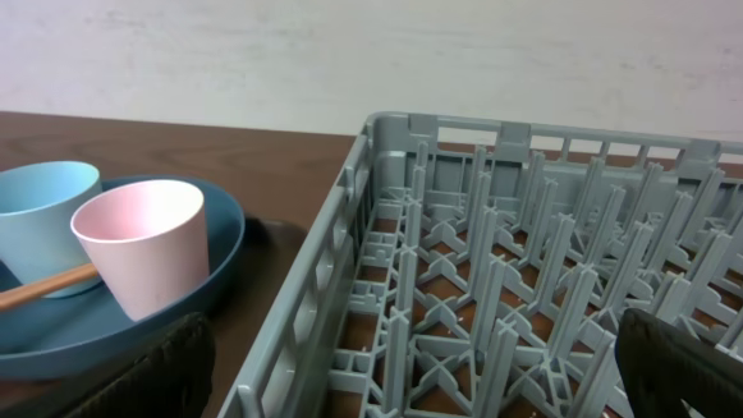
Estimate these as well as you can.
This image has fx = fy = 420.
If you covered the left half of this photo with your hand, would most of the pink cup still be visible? no
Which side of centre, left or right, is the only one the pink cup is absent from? right
